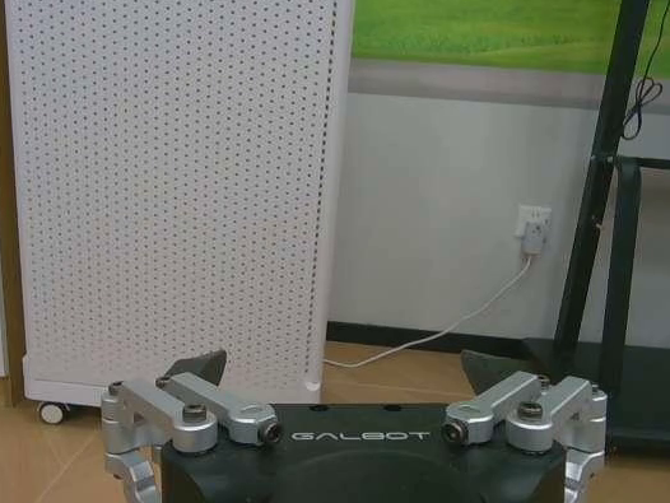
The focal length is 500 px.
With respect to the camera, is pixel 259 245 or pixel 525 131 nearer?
pixel 259 245

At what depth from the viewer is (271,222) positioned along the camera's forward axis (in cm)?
83.7

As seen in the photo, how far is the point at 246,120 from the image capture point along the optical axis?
79.8 cm

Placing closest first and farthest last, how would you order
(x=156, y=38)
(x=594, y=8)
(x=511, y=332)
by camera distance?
(x=156, y=38)
(x=594, y=8)
(x=511, y=332)

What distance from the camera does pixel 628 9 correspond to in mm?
1091

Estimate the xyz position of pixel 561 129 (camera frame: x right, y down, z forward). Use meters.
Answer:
(0.576, -0.312, 1.288)

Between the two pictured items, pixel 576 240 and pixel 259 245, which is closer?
pixel 259 245

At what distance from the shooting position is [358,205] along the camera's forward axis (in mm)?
1357

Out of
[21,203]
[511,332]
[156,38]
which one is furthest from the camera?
[511,332]

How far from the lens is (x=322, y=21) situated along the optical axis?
29.94 inches

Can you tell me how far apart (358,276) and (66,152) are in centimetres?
81.6

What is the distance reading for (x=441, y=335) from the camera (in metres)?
1.419

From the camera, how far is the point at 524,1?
47.92 inches

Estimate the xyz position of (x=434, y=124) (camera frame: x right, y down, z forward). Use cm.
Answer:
(25.7, -32.8, 129.7)

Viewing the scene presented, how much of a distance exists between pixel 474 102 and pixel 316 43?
2.104 feet

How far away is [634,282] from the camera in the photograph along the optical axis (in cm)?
137.2

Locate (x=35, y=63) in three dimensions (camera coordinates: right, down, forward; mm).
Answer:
(-483, -304, 785)

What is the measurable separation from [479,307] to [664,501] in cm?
60.6

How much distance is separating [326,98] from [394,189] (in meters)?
0.582

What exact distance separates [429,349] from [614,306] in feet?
1.696

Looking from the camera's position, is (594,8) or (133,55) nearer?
(133,55)

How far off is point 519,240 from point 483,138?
29.1 centimetres

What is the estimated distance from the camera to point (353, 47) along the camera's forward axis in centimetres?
125.2
